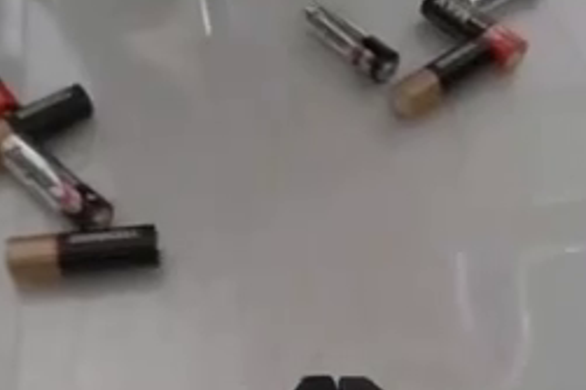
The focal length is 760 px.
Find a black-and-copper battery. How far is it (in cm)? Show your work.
Location: (47, 258)
Endpoints: (5, 262), (156, 248)
Apparent size = √((156 − 5)² + (262 − 248)²) = 152 px
Physical size ≈ 4.9 cm
Distance from the camera = focal length × physical size ÷ apparent size = 760 × 4.9 ÷ 152 = 24.5 cm
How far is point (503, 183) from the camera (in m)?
0.278
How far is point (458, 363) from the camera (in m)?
0.234
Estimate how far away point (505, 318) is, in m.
0.243
